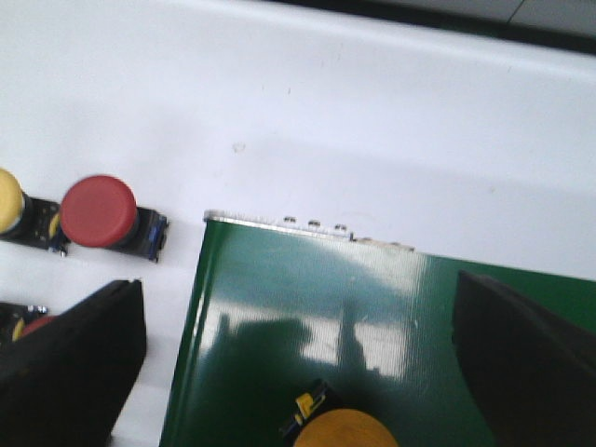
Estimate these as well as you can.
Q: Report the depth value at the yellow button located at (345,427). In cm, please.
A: 18.2 cm
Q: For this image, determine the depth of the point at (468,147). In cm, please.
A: 33.0 cm
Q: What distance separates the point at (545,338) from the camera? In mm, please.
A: 74 mm
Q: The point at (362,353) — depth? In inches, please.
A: 8.9 in
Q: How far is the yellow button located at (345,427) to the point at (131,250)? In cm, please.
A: 15.4 cm
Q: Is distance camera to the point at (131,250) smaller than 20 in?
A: Yes
